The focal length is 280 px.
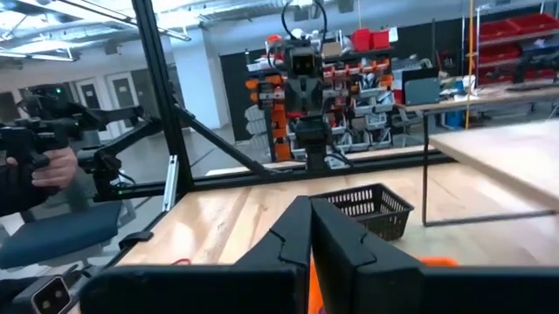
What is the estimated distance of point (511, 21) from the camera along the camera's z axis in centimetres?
332.5

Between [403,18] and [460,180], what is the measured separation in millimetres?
3589

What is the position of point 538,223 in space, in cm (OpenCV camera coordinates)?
(38.1, 9.7, 41.7)

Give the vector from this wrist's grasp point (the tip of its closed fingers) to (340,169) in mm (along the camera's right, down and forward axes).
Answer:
(142, 11, 621)

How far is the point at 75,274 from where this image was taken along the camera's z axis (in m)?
0.424

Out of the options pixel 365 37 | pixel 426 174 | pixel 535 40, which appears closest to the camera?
pixel 426 174

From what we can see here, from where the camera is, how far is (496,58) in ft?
11.229

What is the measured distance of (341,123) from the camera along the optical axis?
229.9 cm

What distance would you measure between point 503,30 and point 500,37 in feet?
0.283

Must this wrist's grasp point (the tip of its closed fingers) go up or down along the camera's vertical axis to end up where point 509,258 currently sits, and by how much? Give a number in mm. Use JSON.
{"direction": "down", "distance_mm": 110}

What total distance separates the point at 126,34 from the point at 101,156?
3.673 meters

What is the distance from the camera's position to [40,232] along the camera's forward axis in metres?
1.460

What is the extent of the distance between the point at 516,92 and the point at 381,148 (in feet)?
3.302

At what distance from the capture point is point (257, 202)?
65.0cm

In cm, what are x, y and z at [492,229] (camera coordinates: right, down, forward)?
(31.6, 10.7, 42.1)

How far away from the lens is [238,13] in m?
3.760

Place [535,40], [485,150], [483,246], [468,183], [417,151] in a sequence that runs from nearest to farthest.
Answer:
[485,150], [483,246], [468,183], [417,151], [535,40]

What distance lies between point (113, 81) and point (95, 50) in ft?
1.485

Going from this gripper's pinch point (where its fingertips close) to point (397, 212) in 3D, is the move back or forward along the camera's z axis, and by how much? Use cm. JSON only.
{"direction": "forward", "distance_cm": 30.2}

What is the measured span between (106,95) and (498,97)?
4.317 m

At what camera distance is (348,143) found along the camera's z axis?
7.512 ft

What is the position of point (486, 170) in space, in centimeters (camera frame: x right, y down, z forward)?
(21.5, 1.3, 29.5)

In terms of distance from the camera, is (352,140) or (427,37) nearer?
(352,140)

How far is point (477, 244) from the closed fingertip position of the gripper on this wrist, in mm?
403

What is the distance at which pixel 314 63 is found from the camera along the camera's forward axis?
535mm

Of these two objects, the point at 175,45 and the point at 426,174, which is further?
the point at 175,45

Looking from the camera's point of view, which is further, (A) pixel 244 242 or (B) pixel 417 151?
(B) pixel 417 151
